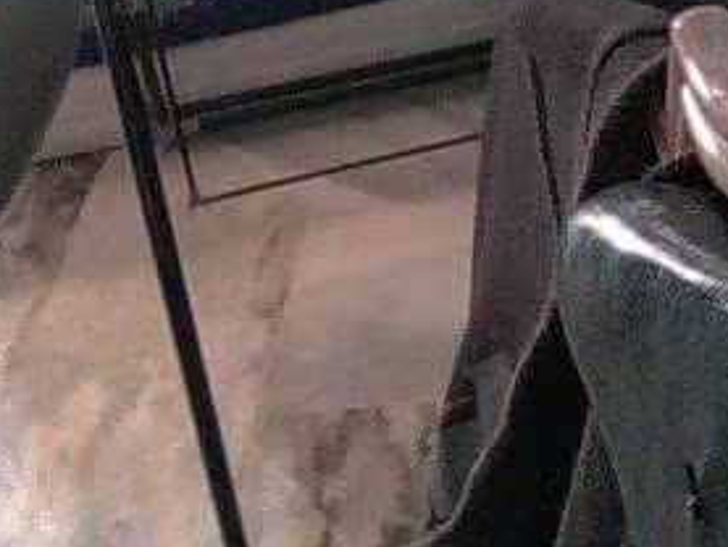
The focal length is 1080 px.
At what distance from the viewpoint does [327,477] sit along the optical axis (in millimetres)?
886

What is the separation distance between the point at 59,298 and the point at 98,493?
0.771 ft

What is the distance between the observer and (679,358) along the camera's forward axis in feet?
0.261

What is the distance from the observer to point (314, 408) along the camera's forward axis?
3.055 feet

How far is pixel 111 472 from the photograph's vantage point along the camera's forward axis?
2.973 feet

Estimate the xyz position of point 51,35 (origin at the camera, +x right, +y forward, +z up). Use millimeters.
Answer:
(-18, 58, 13)

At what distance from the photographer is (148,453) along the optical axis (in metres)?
0.918

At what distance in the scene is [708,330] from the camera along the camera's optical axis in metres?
0.075

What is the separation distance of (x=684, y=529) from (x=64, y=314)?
1.003m

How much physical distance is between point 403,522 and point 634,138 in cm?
77.8

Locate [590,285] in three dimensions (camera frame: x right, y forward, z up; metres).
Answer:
(0.018, 0.092, -0.001)

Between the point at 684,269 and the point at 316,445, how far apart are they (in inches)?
33.10

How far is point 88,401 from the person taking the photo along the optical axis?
95.7 centimetres

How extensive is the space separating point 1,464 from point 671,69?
0.906 metres

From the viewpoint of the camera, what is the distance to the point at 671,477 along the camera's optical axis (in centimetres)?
8.2

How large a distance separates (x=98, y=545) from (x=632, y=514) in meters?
0.829

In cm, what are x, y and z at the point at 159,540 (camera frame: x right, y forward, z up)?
(-16.4, 86.2, -21.3)

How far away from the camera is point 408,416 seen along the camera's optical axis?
0.927 metres
